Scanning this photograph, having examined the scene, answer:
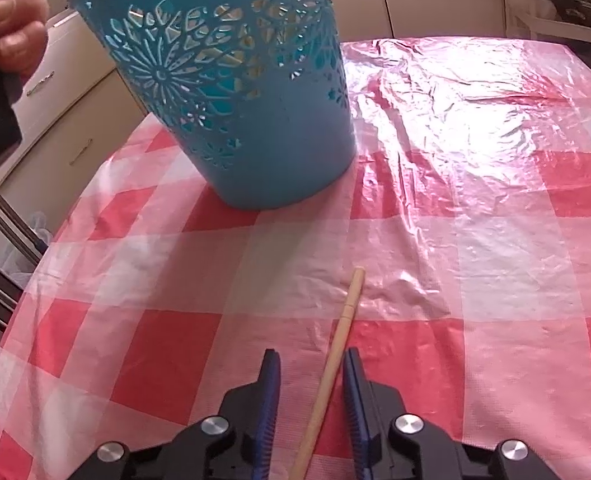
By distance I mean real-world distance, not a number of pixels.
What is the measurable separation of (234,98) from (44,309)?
21.9 cm

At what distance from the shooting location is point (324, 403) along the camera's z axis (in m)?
0.117

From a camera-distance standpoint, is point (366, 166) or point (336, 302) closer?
point (336, 302)

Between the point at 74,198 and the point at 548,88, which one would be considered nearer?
the point at 548,88

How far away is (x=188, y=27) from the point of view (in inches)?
4.40

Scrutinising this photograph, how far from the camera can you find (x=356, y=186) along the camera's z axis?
19.1 cm

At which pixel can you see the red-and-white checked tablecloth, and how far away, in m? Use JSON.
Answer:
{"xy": [565, 294], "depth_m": 0.110}

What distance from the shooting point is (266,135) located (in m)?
0.160

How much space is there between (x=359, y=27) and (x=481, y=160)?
1.010m

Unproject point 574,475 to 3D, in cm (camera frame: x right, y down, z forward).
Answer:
(9.3, 7.5, 6.5)

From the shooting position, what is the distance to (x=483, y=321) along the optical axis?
4.61 inches

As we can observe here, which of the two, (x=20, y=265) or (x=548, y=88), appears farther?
(x=20, y=265)

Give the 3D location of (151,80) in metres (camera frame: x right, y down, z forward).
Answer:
(-0.065, -0.074, 0.135)

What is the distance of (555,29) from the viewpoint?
0.533m

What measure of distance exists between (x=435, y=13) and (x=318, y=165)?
1006 millimetres

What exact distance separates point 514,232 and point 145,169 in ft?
0.974

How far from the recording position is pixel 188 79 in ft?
0.433

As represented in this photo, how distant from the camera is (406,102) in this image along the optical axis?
23.5cm
